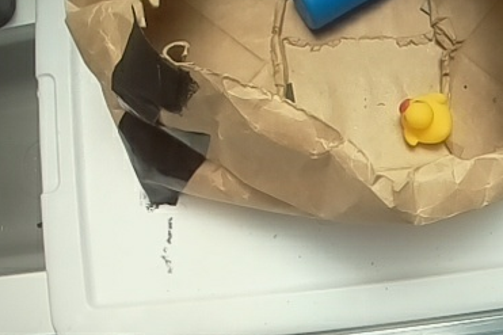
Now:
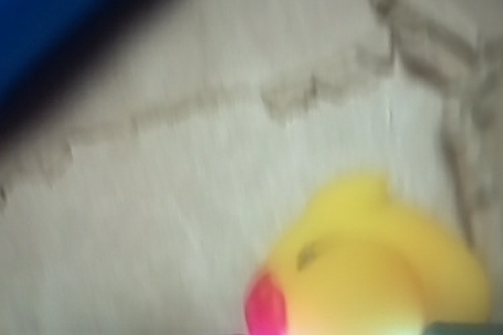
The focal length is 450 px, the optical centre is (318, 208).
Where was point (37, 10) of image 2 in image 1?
[352, 3]
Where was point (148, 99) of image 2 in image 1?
[365, 32]
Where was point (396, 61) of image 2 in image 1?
[433, 38]
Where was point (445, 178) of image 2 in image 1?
[438, 70]
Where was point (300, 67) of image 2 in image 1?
[408, 34]
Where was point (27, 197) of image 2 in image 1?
[327, 50]
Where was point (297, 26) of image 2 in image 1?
[410, 22]
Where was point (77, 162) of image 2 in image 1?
[343, 44]
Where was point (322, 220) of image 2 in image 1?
[405, 74]
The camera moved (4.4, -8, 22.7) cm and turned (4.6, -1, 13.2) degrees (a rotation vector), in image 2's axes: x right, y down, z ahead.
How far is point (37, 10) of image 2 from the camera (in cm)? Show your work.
In image 1: (352, 3)
Lens distortion: too large to triangulate
Depth ≈ 6.8 cm
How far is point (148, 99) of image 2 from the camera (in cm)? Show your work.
In image 1: (365, 32)
Lens distortion: small
With the camera's turn undone = (365, 32) rotated by (-4.6, 1, -13.2) degrees = (335, 65)
Shift in x = 335 − 148 = 187 px
Pixels from centre = 335 − 318 = 17 px
Depth = (focal length × move right − pixels from centre × move ahead) / shift = (450 × 4.4 − 17 × 22.7) / 187 = (1980 − 385.9) / 187 = 1594.1 / 187 = 8.5 cm
